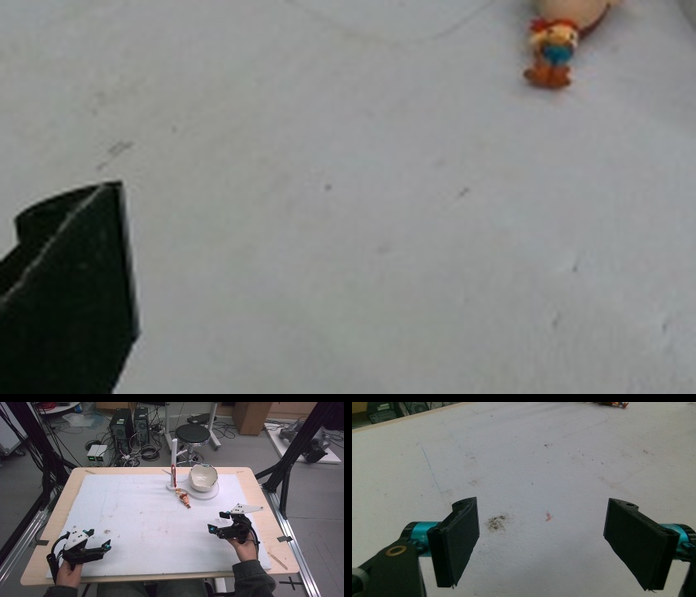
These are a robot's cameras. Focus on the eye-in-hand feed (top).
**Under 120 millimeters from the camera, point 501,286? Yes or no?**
No.

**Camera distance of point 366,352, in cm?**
19.7 centimeters.

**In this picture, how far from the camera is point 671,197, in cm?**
21.7 centimeters.

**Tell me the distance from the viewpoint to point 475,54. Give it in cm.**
27.2 centimeters.

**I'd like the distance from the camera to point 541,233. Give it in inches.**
8.5 inches.

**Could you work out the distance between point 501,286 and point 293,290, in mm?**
60 millimeters.

